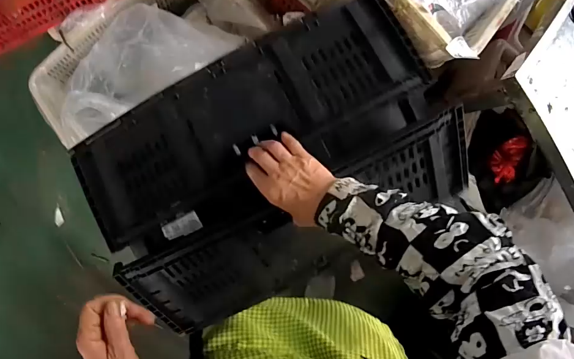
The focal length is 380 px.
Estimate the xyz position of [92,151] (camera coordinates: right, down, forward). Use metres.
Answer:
(-0.332, -0.044, 0.581)

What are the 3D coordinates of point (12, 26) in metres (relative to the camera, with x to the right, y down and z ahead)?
(-0.746, -0.402, 0.752)

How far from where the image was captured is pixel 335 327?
69.7 centimetres

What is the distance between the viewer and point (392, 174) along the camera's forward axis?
56.8 cm

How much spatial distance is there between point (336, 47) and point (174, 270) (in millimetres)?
447

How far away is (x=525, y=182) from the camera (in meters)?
0.845

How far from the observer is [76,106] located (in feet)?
2.543

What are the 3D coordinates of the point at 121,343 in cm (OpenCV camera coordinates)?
(-16.3, 16.3, 32.2)

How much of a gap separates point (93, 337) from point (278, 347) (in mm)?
388

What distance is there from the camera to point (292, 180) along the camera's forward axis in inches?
19.12

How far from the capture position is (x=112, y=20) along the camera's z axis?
0.902 metres

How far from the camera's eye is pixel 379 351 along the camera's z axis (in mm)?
629

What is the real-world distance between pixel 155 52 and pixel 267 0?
1.129 ft

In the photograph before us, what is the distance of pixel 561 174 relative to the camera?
0.550m

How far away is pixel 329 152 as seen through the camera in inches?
23.98
